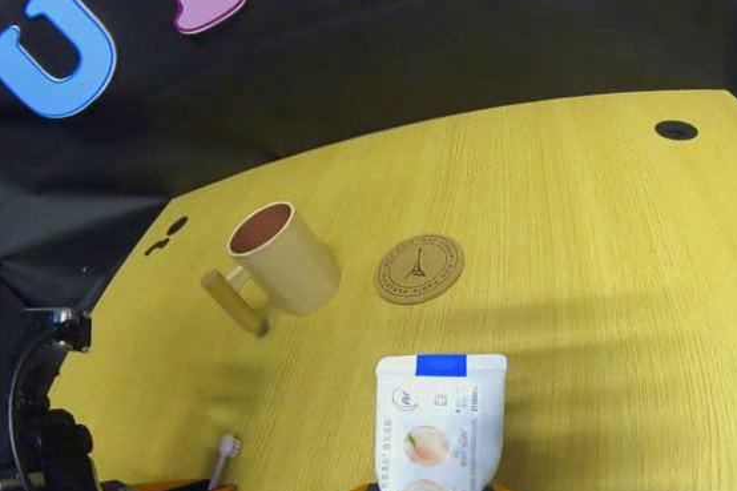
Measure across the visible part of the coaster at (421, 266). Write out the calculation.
Real size ~ 8.9 cm
Edges: (377, 283), (462, 255)
Size in pixels = sqrt((462 - 377)**2 + (283 - 255)**2) = 89 px
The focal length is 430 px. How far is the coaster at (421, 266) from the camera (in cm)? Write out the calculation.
Depth = focal length * real size / size in pixels = 430 * 8.9 / 89 = 43.0 cm
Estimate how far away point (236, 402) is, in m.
0.38
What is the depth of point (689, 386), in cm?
24.5
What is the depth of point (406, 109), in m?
0.58
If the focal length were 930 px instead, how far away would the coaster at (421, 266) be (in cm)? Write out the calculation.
Depth = focal length * real size / size in pixels = 930 * 8.9 / 89 = 93.0 cm
